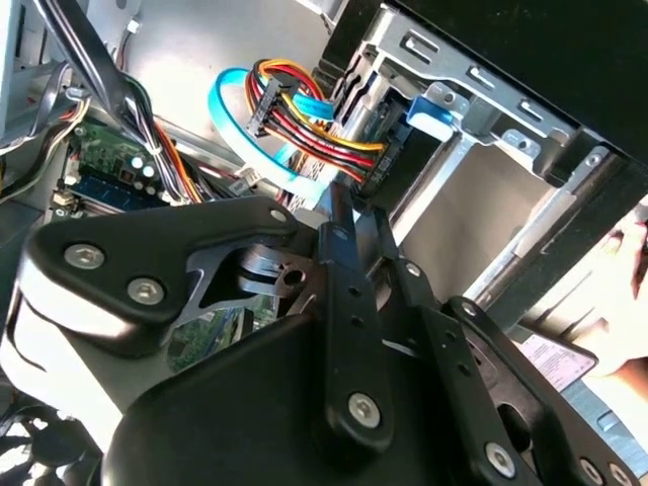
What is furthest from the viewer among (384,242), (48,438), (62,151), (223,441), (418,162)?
(48,438)

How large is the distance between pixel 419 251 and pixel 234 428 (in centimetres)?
23.4

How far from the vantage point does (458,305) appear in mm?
119

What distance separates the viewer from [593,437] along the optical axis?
0.088 metres

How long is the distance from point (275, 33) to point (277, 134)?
0.156 metres

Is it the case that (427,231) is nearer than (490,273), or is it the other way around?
(490,273)

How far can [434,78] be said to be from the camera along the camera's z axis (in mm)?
129

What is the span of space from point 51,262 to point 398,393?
0.221 feet

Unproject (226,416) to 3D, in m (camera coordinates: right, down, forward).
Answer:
(-0.015, 0.027, 0.061)

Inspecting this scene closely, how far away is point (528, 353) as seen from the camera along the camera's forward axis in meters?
0.429

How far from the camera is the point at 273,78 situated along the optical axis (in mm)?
149

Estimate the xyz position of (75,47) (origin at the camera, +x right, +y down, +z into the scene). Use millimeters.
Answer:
(-100, -78, 160)

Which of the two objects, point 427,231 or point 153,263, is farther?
point 427,231

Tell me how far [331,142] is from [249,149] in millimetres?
32

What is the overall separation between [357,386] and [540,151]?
12.8 centimetres

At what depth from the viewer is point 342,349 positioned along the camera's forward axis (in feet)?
0.243

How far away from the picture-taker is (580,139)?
0.460ft

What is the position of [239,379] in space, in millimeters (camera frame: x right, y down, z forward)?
(-14, 24, 68)

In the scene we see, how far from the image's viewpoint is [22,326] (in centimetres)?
7.4

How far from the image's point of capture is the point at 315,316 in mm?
88

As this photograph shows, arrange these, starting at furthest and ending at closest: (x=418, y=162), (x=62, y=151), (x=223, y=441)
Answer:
(x=62, y=151)
(x=418, y=162)
(x=223, y=441)

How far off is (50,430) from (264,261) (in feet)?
1.081

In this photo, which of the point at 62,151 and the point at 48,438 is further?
the point at 48,438
